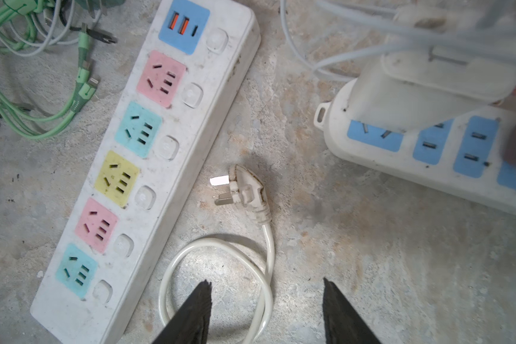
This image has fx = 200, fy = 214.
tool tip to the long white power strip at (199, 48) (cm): 16
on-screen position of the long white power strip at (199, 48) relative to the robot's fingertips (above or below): above
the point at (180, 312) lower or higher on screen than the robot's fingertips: lower
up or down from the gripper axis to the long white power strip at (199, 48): up
